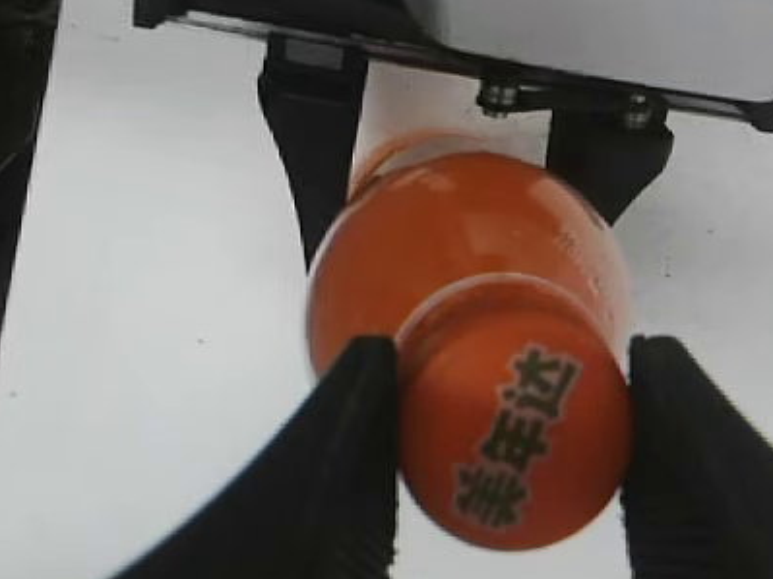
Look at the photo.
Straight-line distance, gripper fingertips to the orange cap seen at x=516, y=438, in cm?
1.1 centimetres
